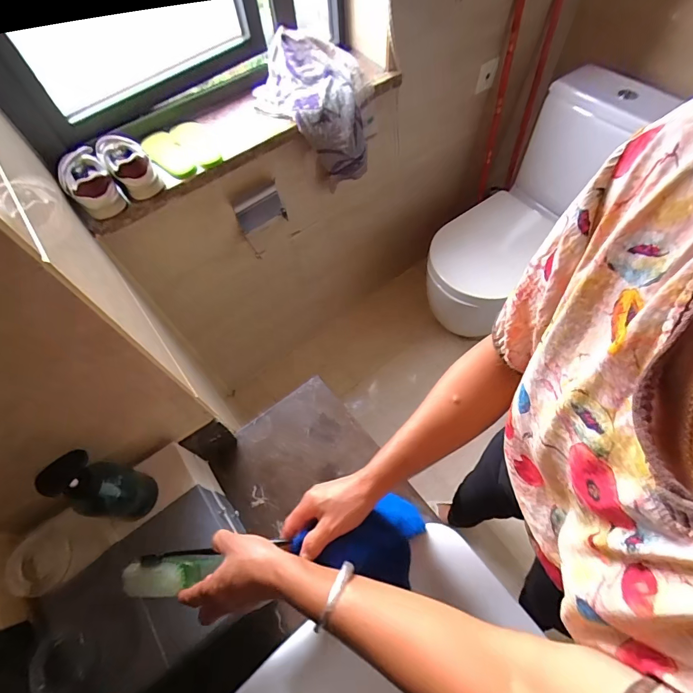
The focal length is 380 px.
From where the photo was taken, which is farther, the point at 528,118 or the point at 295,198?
the point at 528,118

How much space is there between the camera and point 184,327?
1161 mm

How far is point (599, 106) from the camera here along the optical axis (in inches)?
52.48

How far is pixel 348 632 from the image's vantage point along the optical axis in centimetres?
33.3

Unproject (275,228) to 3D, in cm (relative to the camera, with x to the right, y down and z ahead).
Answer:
(-20.3, -33.8, 107.5)

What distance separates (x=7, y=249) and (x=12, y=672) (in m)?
0.420

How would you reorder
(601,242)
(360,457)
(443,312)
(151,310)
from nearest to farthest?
(601,242) → (360,457) → (151,310) → (443,312)

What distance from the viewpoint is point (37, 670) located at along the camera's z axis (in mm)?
386

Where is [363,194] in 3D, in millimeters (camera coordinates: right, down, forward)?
(54, -473, 1167)

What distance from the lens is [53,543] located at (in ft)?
1.533

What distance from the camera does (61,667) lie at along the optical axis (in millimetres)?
403

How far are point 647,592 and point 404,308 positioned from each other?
1439 millimetres

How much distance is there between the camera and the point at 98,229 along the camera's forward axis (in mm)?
739

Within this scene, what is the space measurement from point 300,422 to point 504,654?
0.489 m

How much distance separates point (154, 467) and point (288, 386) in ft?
3.418

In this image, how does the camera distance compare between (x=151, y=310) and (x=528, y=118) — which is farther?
(x=528, y=118)

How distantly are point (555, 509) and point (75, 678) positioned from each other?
20.83 inches

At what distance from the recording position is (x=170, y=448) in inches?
23.27

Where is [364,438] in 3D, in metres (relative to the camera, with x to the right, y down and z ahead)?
(0.033, 0.173, 0.705)

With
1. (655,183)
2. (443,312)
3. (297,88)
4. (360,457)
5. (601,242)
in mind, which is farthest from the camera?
(443,312)

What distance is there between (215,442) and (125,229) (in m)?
0.473

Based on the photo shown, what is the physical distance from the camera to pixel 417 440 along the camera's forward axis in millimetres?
435

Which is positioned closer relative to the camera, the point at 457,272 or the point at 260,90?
the point at 260,90
